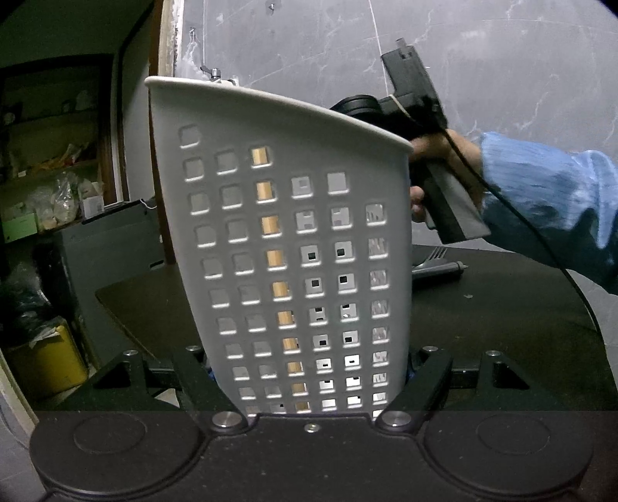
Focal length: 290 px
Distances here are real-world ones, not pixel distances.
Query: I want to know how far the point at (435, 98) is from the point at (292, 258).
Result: Measured in 3D, the distance from the point at (435, 98) to the point at (292, 258) is 20.0 cm.
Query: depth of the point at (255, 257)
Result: The point at (255, 257) has a depth from the camera of 9.1 cm.
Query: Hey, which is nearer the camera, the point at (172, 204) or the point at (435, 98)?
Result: The nearer to the camera, of the point at (172, 204) and the point at (435, 98), is the point at (172, 204).
